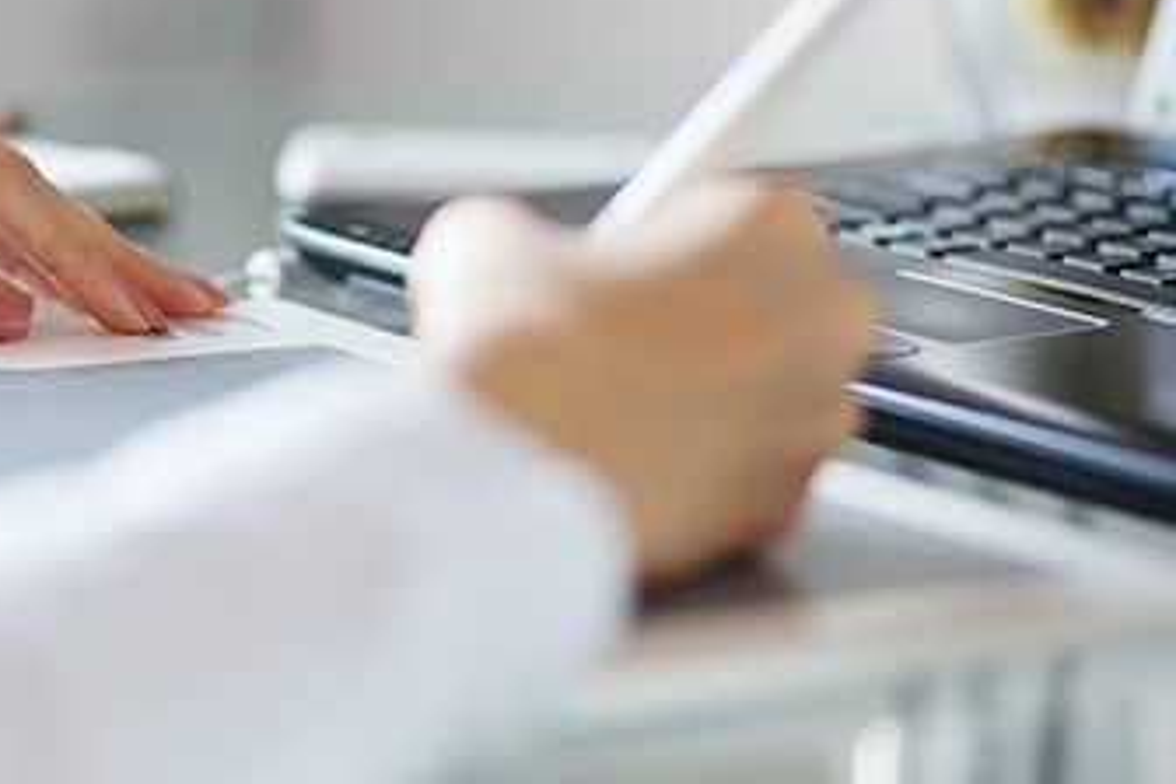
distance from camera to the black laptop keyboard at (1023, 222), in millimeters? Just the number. 1175
